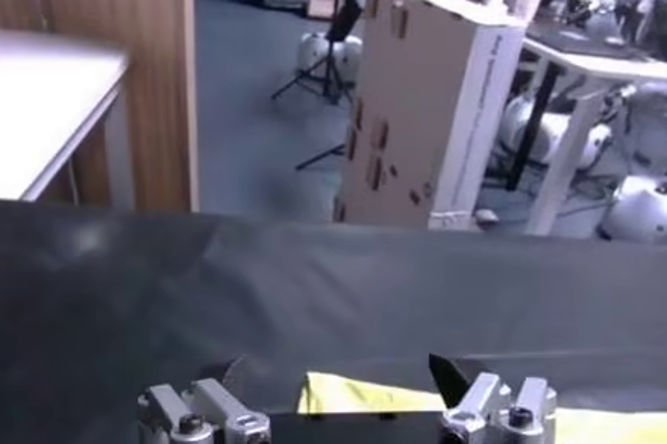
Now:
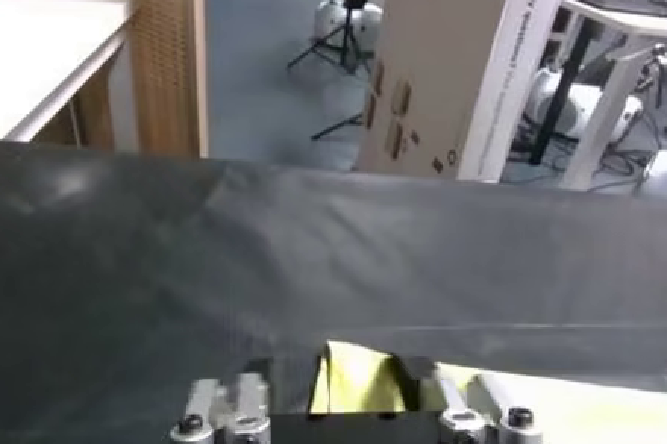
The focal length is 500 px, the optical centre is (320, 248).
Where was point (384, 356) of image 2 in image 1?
[357, 384]
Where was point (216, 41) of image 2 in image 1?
[202, 73]
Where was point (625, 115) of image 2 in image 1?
[594, 143]
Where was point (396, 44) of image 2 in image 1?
[374, 85]
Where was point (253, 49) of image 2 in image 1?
[239, 81]
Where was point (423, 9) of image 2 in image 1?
[398, 54]
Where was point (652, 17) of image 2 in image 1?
[608, 59]
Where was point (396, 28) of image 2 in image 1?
[374, 69]
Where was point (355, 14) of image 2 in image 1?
[337, 46]
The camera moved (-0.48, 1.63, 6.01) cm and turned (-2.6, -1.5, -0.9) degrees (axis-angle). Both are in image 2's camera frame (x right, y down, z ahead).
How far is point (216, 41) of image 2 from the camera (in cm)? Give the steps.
In image 1: (202, 73)
Lens distortion: small
Corrected for the turn = (202, 73) rotated by (2.6, 1.5, 0.9) degrees = (217, 46)
Parallax in y = 46 - 41 = 5 px, too small to triangulate
Depth ≈ 336.3 cm
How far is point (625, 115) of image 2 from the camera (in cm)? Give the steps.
In image 1: (594, 143)
Lens distortion: small
Corrected for the turn = (594, 143) rotated by (2.6, 1.5, 0.9) degrees = (616, 122)
Parallax in x = 616 - 625 = -9 px, too small to triangulate
Depth ≈ 255.6 cm
